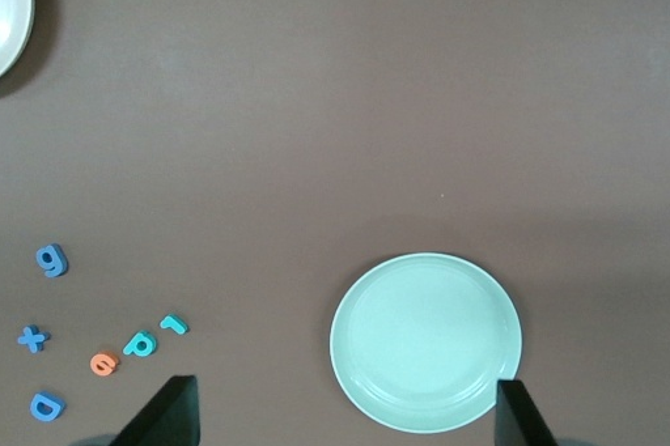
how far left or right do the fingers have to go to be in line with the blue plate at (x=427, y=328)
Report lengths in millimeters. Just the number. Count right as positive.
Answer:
59
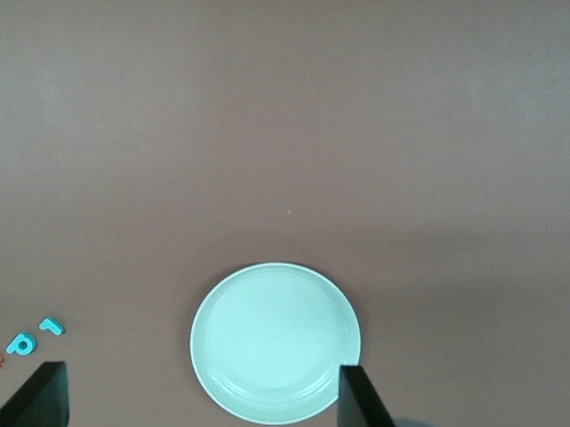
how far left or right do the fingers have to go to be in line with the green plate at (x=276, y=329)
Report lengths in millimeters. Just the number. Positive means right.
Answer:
60
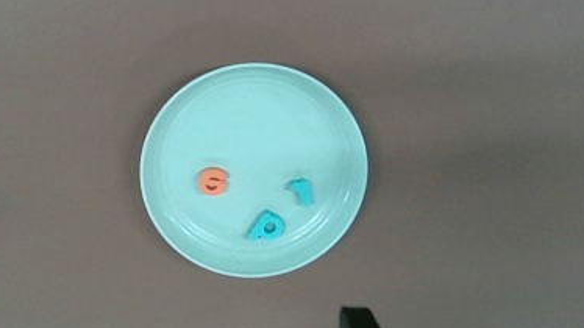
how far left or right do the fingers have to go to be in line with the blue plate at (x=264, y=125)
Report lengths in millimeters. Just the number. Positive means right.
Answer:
64
